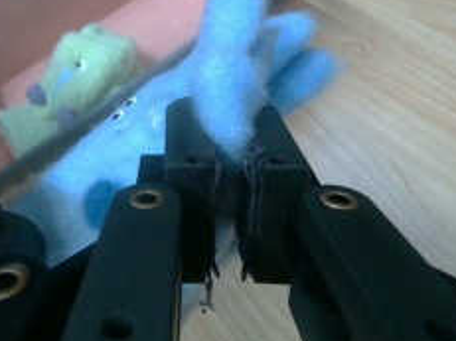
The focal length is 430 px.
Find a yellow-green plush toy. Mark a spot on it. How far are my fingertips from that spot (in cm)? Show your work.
Where the fingertips would meet: at (208, 139), depth ≈ 11.2 cm
Yellow-green plush toy: at (95, 64), depth ≈ 30.4 cm
Ahead = object depth − fingertip depth = 30.4 − 11.2 = 19.2 cm
Right of the fingertips ≈ -6.5 cm
Down from the fingertips ≈ -4.2 cm
Distance = √(ahead² + right² + down²) = √(19.2² + (-6.5)² + (-4.2)²) = 20.7 cm
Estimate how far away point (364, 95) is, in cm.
29.0
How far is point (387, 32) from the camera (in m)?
0.315
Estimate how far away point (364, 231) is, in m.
0.063
